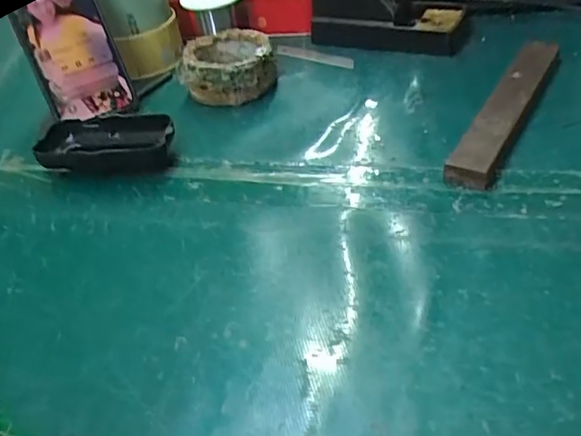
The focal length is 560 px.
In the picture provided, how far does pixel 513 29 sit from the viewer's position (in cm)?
57.2

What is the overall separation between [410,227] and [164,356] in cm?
17.1

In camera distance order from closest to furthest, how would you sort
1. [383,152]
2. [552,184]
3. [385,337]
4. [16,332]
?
[385,337] → [16,332] → [552,184] → [383,152]

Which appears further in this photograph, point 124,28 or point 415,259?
point 124,28

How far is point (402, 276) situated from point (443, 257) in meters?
0.031

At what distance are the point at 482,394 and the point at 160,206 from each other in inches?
9.85

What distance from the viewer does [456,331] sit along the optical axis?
0.977 feet

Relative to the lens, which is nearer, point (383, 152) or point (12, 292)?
point (12, 292)

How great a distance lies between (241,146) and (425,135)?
146 millimetres

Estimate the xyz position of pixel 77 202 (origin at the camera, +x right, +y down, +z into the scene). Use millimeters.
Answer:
(-160, -12, 420)

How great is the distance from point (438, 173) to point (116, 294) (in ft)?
0.773

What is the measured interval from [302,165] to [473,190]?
0.125 meters

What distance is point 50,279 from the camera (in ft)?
1.197

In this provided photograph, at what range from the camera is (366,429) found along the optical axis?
0.262m

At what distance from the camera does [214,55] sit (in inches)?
21.76

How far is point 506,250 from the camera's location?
0.337m

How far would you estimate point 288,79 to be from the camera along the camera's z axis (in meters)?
0.534

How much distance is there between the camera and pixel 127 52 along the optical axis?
0.547m

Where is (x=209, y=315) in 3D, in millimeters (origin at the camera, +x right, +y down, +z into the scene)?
(-47, 57, 325)

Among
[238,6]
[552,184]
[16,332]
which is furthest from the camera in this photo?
[238,6]

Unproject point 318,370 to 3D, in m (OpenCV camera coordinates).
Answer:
(0.014, 0.079, 0.289)

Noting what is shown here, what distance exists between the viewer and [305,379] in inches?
11.26

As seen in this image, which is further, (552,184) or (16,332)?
(552,184)
